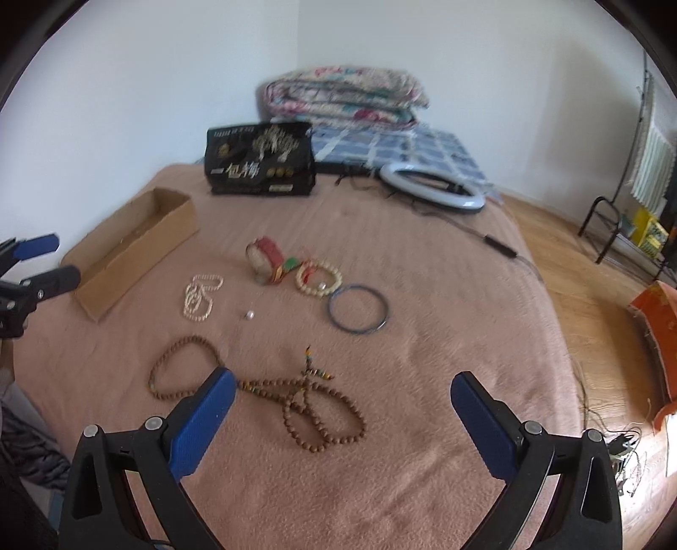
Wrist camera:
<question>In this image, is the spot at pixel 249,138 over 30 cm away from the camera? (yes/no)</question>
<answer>yes</answer>
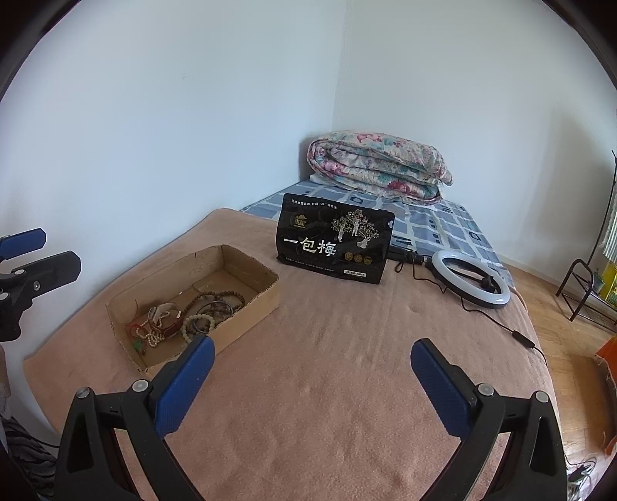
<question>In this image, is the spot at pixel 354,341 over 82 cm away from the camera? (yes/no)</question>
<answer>no</answer>
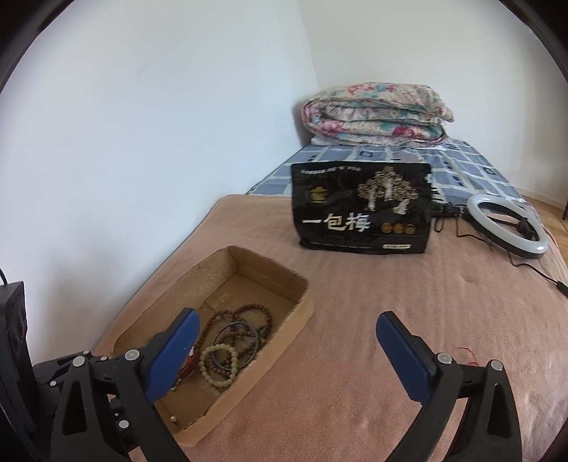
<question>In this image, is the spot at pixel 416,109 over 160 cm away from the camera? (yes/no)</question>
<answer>no</answer>
